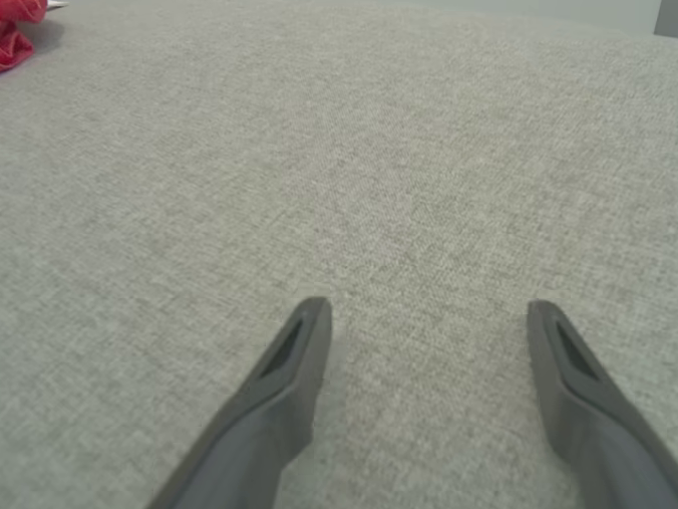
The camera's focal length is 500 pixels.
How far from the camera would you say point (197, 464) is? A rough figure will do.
~7 centimetres.
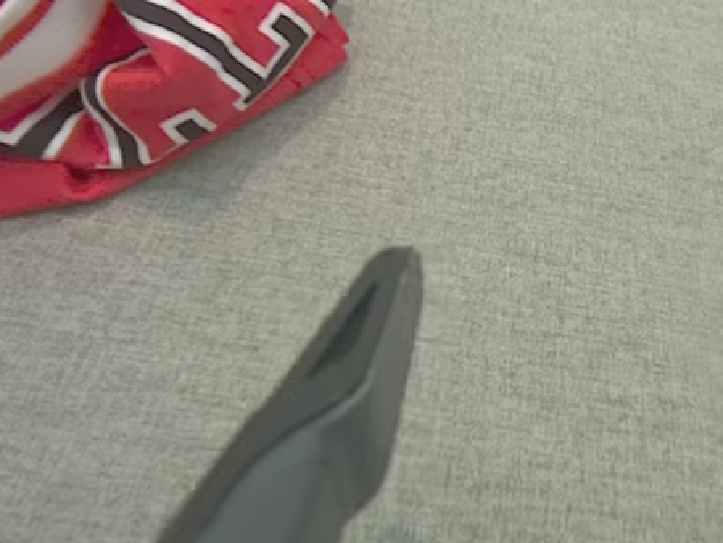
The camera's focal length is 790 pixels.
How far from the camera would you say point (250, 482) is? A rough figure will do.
~8 centimetres.
